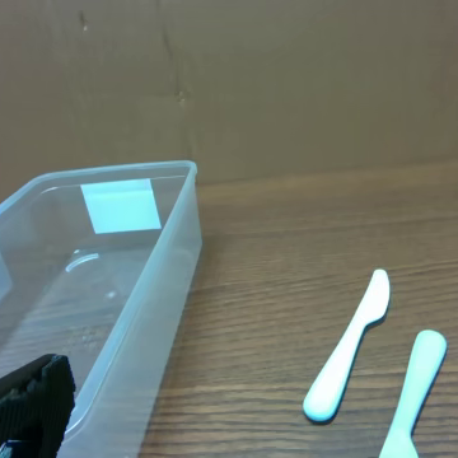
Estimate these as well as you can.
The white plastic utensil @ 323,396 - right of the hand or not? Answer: Yes.
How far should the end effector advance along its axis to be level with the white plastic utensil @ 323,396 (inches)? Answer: 5.5 inches.
